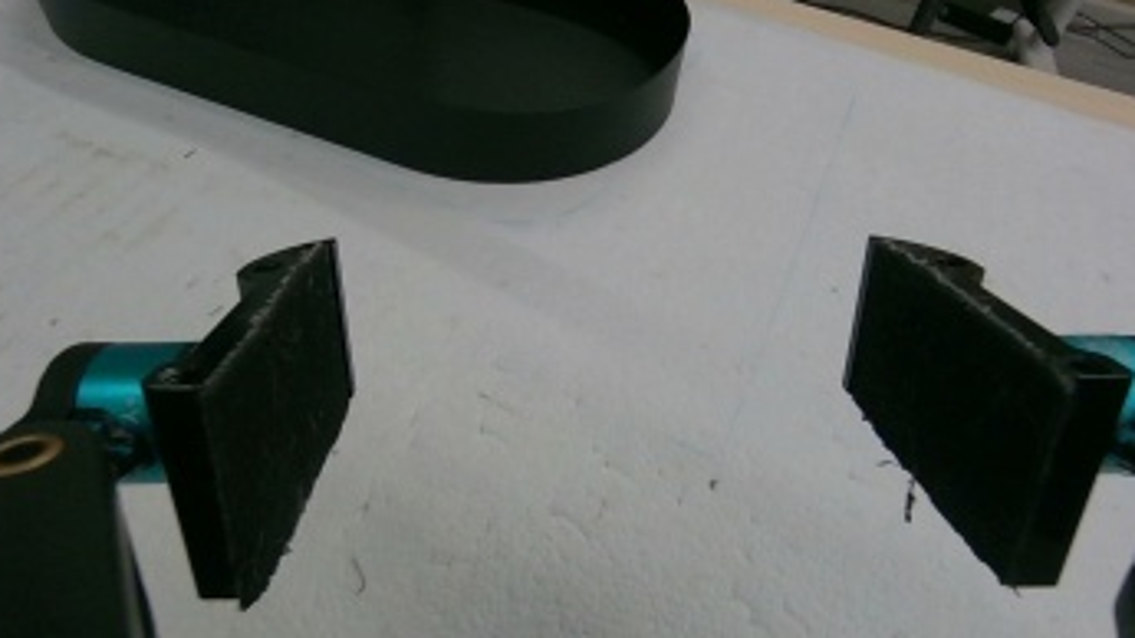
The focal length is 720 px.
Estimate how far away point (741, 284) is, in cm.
23.1
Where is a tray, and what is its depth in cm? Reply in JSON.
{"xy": [504, 133], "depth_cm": 24.2}
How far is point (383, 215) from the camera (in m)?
0.242
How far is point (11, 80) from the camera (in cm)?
28.1
